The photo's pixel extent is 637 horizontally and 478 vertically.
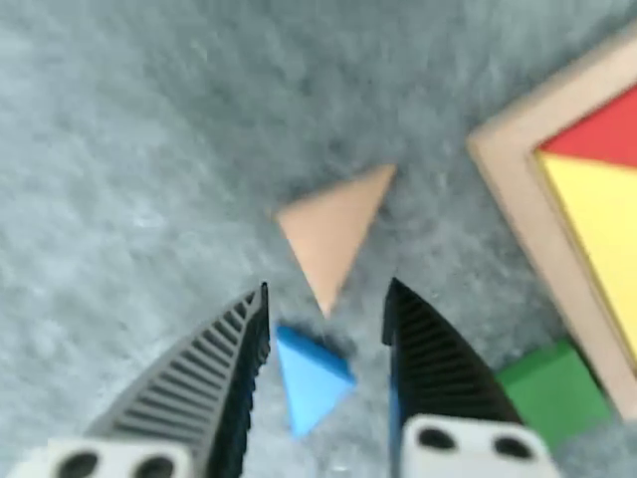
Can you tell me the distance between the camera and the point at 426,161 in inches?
4.78

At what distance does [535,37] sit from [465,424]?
0.090 meters

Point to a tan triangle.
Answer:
(333, 225)

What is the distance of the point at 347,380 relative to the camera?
14.5cm

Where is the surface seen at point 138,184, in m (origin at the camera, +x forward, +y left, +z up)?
(0.125, 0.047, 0.013)

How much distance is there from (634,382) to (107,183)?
0.179 meters

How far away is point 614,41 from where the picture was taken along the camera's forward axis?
0.345ft

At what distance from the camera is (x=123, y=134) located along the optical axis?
120 millimetres

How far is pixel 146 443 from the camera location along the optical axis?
7.2 centimetres

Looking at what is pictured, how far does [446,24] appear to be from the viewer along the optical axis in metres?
0.108

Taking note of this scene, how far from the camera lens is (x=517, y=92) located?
0.376ft

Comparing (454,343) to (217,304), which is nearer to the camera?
(454,343)

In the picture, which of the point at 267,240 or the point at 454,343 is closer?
the point at 454,343

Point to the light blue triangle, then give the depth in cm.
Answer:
(311, 376), 14.3 cm

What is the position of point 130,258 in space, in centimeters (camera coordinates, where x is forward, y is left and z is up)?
(13.4, 5.2, -0.7)

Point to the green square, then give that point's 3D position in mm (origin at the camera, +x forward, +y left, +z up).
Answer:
[554, 391], at (147, -80, -51)

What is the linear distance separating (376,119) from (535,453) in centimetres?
8.1

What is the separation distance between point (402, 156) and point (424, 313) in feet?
0.136

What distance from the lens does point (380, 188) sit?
11.7cm
